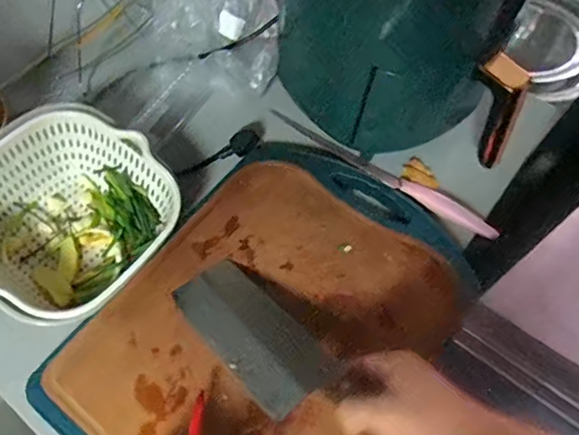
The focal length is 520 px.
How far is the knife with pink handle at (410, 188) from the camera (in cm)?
63.1
